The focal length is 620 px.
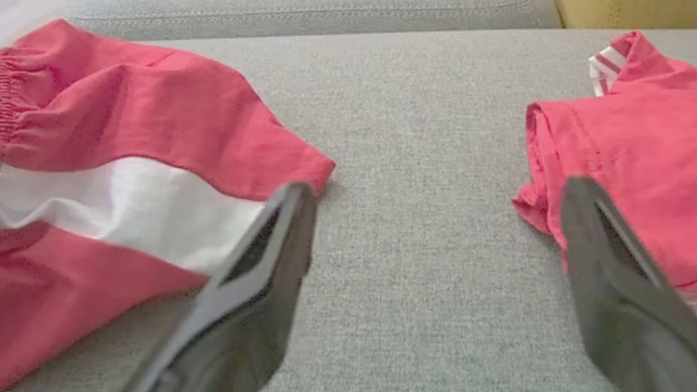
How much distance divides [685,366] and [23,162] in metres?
0.210

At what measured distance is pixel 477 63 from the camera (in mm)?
388

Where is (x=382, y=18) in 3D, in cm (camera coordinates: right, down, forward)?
(3.5, -18.1, 62.8)

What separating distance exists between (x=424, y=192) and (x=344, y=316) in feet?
0.239

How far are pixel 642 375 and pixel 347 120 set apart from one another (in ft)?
0.895

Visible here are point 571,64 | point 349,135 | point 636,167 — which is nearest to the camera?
point 636,167

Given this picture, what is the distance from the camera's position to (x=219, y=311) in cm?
8.7

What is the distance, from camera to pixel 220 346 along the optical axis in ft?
0.273

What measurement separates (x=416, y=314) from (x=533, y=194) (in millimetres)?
69

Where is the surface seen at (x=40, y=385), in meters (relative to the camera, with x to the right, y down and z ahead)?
(-0.102, 0.062, 0.235)

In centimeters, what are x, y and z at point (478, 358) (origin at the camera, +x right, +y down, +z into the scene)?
(4.5, 5.5, 22.2)

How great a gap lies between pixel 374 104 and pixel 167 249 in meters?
0.155

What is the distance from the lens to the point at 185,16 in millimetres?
648

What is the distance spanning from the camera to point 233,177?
269 millimetres

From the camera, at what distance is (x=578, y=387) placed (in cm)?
21.0

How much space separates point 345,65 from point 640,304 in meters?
0.337

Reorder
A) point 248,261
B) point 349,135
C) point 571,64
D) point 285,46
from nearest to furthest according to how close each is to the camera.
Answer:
point 248,261 < point 349,135 < point 571,64 < point 285,46

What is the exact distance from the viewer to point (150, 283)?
0.756 feet

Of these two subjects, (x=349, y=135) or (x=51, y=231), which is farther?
(x=349, y=135)

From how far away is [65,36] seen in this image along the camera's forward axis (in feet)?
0.833

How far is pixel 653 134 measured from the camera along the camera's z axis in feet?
0.842

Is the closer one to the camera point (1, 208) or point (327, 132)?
point (1, 208)

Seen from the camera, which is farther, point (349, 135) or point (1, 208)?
point (349, 135)
